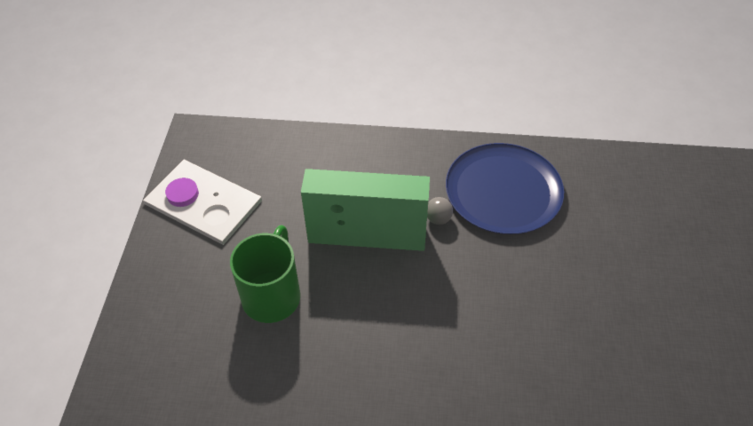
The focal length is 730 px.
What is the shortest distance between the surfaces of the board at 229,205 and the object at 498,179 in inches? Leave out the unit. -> 10.8
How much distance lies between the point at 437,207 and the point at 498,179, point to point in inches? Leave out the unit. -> 5.2
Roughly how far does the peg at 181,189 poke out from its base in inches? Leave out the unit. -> 0.5
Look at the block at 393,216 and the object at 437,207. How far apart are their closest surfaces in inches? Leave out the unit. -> 0.2
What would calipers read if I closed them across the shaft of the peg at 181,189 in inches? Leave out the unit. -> 1.8
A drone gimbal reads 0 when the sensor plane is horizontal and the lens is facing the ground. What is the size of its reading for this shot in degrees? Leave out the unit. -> 38
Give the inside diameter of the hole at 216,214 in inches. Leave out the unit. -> 1.5
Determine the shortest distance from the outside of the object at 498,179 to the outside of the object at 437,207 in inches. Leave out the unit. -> 0.2
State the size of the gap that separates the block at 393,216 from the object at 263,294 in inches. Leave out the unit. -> 1.1
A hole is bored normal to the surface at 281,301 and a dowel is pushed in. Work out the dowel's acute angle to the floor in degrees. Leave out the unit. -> 0
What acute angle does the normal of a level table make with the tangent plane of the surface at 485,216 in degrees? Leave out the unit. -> 90
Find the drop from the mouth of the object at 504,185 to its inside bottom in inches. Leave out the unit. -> 0.4
